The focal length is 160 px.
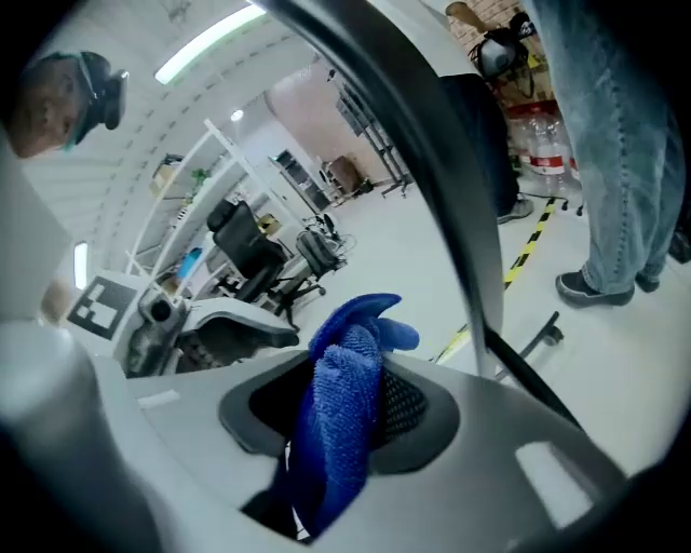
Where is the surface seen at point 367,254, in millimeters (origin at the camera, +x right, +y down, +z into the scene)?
(213, -163, 1265)

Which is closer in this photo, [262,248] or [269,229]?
[262,248]

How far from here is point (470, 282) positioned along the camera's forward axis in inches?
3.80

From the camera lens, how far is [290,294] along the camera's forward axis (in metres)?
1.34

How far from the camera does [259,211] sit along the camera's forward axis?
183.4 cm

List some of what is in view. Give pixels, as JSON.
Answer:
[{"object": "dark bar", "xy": [432, 162]}, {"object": "cloth", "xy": [339, 422]}]

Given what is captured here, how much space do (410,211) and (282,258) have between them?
1165 millimetres

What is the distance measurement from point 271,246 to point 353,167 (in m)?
2.87

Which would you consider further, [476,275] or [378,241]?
[378,241]

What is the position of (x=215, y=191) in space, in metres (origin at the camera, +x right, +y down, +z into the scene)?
(-1.362, -0.909, 1.406)

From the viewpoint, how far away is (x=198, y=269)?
1.52m

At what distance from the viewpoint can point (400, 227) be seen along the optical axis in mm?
1239

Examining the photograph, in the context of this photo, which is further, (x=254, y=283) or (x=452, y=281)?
(x=254, y=283)

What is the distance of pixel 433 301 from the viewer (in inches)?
23.55

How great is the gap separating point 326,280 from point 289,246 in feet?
2.98

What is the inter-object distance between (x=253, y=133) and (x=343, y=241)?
14.953ft

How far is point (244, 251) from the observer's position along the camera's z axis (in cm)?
132.1

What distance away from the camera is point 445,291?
23.36 inches
